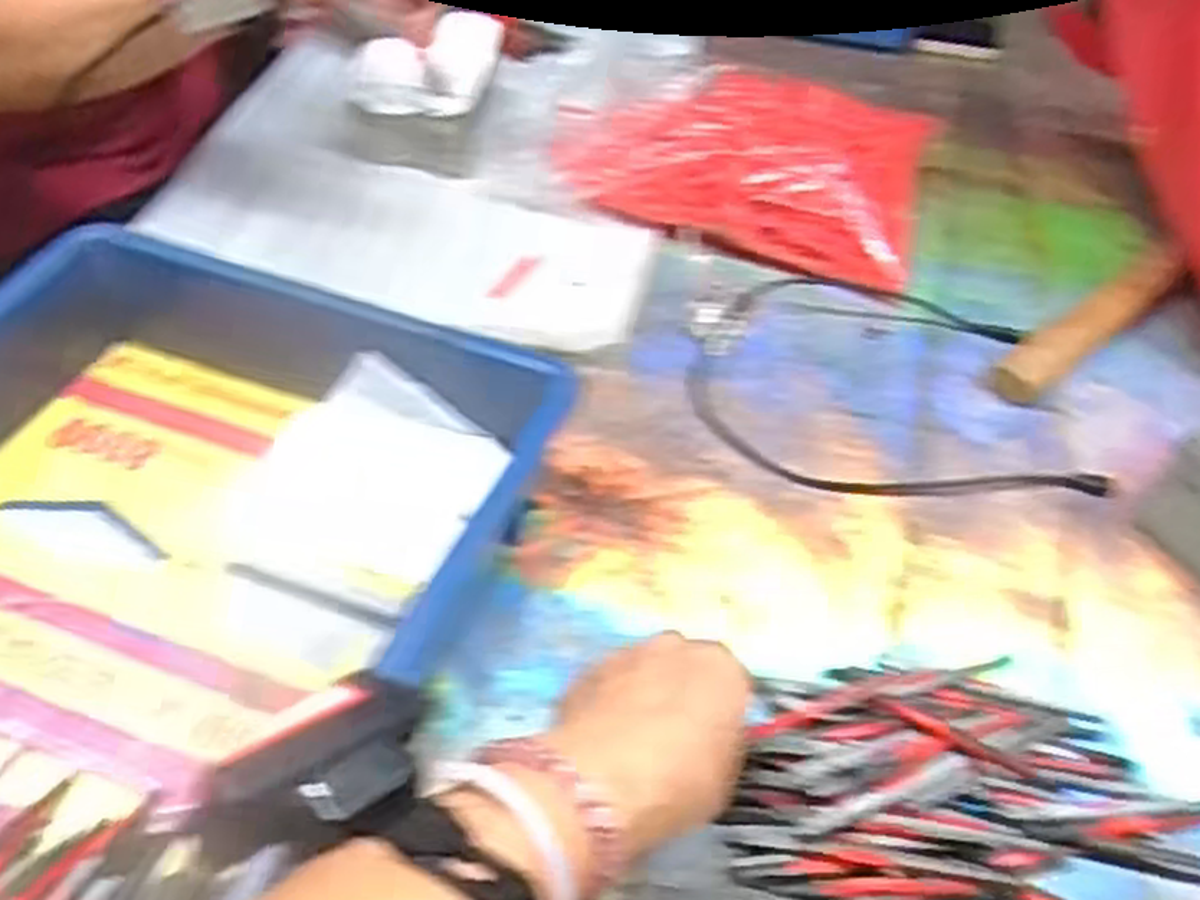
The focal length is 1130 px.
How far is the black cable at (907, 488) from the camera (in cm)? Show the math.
Endpoints: (686, 392), (1111, 478)
Actual size: about 25.0 cm
Apparent size = sqrt((1111 - 686)^2 + (478 - 392)^2) = 434 px
Depth = focal length * actual size / apparent size = 1130 * 25.0 / 434 = 65.1 cm
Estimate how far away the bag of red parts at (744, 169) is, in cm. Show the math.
Endpoints: (566, 113), (913, 214)
Actual size: about 24.2 cm
Apparent size = sqrt((913 - 566)^2 + (214 - 113)^2) = 361 px
Depth = focal length * actual size / apparent size = 1130 * 24.2 / 361 = 75.8 cm
